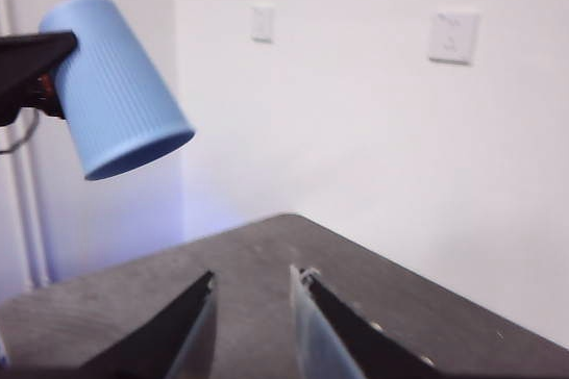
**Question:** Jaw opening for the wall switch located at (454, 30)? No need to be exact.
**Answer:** 77 mm.

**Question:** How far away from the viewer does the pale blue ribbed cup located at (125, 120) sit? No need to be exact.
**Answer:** 272 mm.

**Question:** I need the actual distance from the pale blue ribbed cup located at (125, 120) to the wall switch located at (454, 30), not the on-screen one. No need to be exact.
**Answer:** 736 mm.

